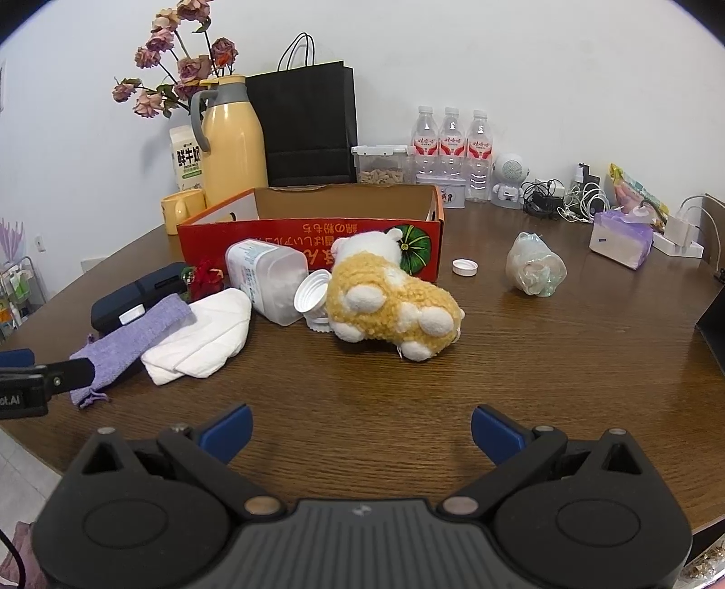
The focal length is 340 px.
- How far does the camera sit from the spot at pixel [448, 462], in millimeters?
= 176
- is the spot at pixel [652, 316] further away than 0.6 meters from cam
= No
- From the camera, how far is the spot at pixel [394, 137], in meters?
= 0.711
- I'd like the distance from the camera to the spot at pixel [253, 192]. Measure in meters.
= 0.550
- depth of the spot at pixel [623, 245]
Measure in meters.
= 0.409
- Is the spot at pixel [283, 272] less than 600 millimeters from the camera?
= Yes
